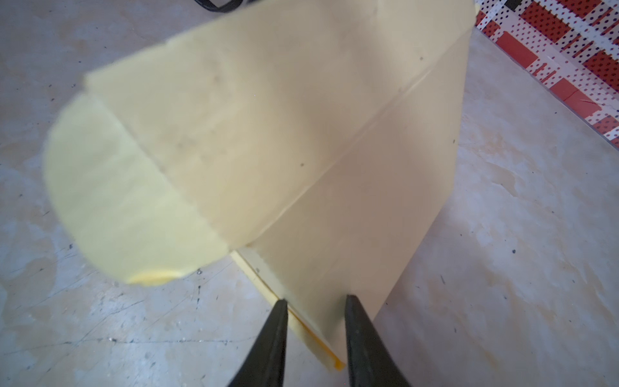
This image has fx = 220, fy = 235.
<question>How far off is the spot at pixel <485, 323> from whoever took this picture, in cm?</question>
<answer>The depth is 17.5 cm.</answer>
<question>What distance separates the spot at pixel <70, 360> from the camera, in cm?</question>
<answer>12.7 cm from the camera.</answer>
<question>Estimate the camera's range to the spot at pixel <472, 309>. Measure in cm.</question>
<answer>Roughly 17.7 cm from the viewpoint.</answer>
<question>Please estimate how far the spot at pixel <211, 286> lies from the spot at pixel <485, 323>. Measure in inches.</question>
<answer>~8.5 in</answer>
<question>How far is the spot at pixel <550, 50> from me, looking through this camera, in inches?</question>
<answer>Maybe 13.6 in.</answer>
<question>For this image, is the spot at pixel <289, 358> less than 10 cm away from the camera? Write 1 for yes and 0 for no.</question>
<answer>0</answer>
